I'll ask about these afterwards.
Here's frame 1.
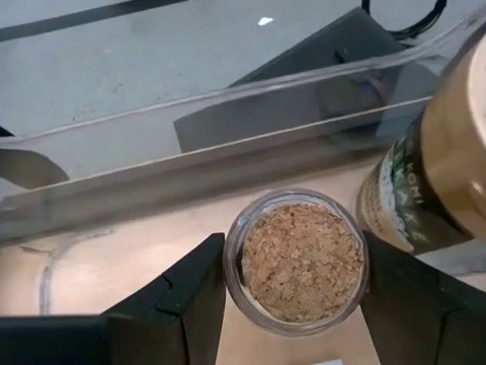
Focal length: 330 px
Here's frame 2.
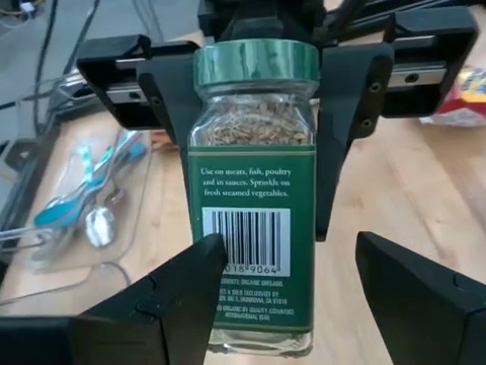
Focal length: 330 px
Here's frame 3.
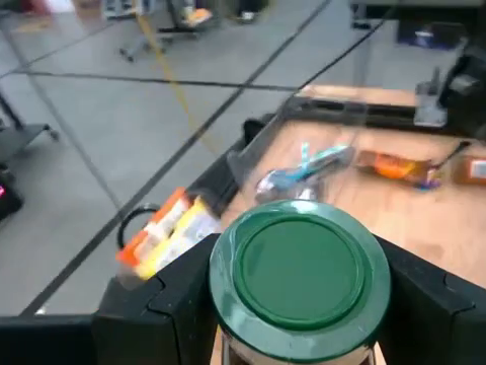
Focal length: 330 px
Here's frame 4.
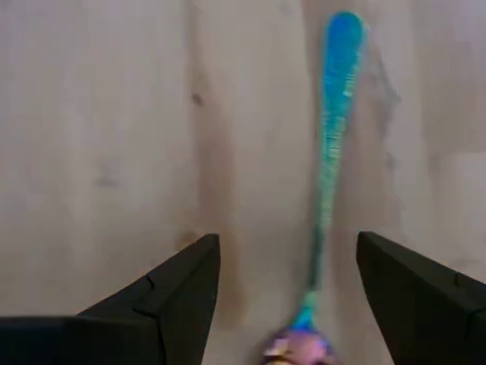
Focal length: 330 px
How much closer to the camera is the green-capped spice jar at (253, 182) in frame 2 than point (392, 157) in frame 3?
463mm
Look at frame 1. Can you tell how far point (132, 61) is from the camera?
Approximately 1216mm
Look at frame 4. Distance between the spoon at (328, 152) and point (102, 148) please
Approximately 84mm
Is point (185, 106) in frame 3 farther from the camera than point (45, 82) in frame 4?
Yes
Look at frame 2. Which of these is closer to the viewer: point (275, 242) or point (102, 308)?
Point (102, 308)
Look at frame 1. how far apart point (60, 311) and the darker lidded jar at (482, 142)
Approximately 189mm
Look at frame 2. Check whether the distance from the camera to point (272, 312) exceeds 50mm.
Yes
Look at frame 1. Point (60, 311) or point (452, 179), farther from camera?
Point (60, 311)
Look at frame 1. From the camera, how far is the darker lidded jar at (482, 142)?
Approximately 65mm
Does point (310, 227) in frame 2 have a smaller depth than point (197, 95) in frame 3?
Yes
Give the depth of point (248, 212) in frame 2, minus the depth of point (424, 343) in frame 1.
44mm
